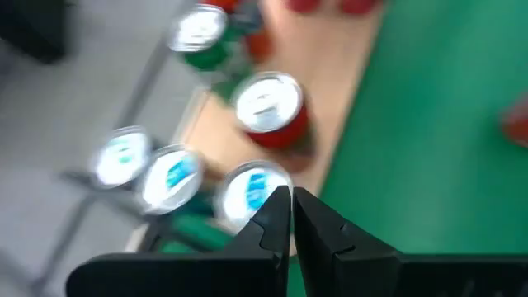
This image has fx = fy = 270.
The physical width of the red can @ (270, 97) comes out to 55 mm.
